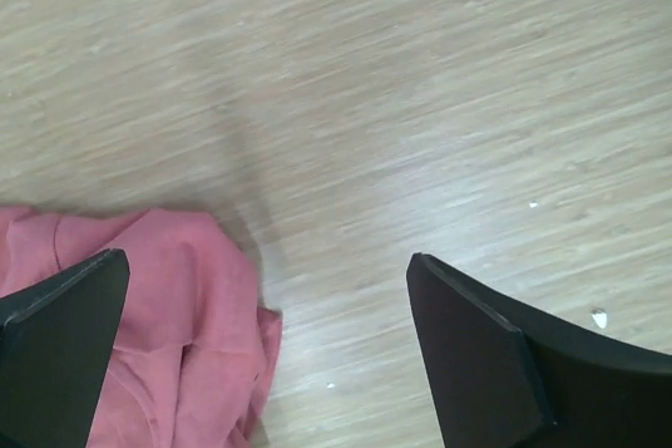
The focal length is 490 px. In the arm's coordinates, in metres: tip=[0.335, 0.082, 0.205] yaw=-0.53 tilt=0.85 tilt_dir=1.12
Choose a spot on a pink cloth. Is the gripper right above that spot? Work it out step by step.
Pink cloth: at (197, 345)
Where the gripper would land: (294, 221)
Error right in the image ≈ -0.058 m
Error up in the image ≈ -0.076 m
Image right, in the arm's axes = (cos(yaw), sin(yaw)) = (cos(-0.53), sin(-0.53)) = (0.863, -0.506)
Image up, in the arm's axes = (-sin(yaw), cos(yaw)) = (0.506, 0.863)
Move = error right * image right + error up * image up = -0.058 * (0.863, -0.506) + (-0.076) * (0.506, 0.863) = (-0.089, -0.036) m
New position = tip + move = (0.335, 0.082) + (-0.089, -0.036) = (0.246, 0.046) m
Length of the move = sqrt((-0.089)^2 + (-0.036)^2) = 0.096 m
Lined up (within 0.02 m)? 0.096 >= 0.02, so no
